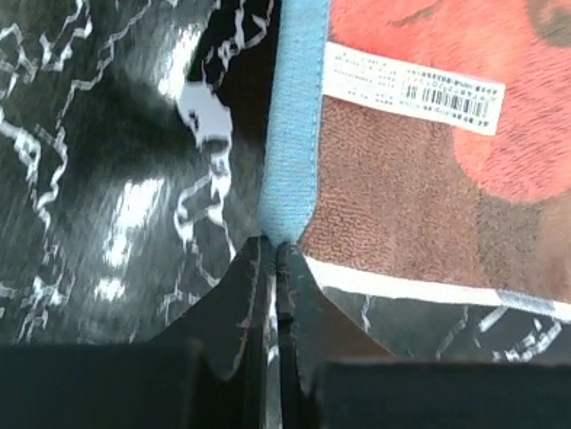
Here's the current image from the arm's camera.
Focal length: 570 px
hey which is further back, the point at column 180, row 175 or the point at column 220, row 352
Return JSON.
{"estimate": "point at column 180, row 175"}
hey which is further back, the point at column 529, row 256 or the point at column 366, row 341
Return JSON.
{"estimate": "point at column 529, row 256"}
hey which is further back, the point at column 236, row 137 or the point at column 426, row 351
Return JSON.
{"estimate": "point at column 426, row 351"}
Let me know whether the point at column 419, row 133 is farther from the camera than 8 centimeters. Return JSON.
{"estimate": true}
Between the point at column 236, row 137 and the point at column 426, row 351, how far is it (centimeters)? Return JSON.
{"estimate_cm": 14.4}
